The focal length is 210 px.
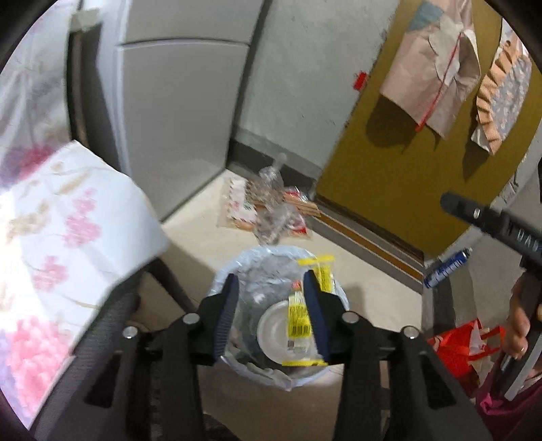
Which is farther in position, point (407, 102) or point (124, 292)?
point (407, 102)

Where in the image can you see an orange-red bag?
(457, 349)

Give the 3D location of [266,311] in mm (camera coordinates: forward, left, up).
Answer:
(426, 8, -178)

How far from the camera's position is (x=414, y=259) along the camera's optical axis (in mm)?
893

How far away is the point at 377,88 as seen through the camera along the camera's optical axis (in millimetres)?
491

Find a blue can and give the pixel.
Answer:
(447, 266)

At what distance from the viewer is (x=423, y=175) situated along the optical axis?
0.603 m

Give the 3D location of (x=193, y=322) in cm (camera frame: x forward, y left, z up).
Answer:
(7.3, 3.1, -3.7)

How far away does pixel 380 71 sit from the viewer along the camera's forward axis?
1.465 feet

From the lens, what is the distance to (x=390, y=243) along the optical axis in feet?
2.978

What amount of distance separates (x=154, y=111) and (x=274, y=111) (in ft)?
1.691

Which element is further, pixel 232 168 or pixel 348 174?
pixel 232 168

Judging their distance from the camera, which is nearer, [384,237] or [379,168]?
[379,168]

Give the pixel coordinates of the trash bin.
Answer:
(220, 282)

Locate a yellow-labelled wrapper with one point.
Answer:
(298, 314)

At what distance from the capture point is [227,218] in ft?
2.493

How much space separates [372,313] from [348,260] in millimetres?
243

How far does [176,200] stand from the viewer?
0.711 m

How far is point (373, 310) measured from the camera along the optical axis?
683 millimetres

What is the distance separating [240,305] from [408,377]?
1.369 feet

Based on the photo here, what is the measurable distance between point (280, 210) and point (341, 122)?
413 mm
